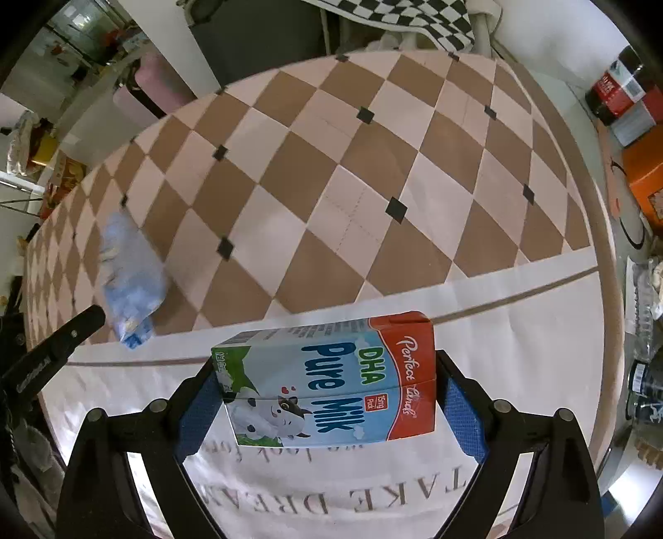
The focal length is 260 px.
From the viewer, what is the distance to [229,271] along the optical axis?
0.677 ft

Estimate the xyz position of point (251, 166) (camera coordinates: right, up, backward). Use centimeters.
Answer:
(-7.1, 10.4, -20.9)

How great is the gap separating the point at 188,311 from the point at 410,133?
0.259 metres

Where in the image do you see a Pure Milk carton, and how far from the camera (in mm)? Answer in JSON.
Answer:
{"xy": [332, 382], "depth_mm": 92}

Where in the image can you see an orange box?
[647,178]

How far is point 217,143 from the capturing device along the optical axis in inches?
8.42

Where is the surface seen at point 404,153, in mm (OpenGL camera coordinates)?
(65, 112, -198)

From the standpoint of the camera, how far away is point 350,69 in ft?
0.675

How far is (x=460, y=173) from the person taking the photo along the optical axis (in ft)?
0.634

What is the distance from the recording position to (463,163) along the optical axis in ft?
0.634

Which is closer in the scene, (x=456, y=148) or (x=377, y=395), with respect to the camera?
(x=377, y=395)

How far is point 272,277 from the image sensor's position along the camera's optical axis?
203mm

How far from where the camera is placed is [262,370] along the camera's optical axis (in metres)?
0.093

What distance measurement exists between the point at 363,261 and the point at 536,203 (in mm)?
191

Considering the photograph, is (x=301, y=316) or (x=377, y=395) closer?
(x=377, y=395)

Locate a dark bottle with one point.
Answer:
[622,87]

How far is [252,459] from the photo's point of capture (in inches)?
7.56

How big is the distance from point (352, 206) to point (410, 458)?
0.224 m

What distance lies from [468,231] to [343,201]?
0.355 ft
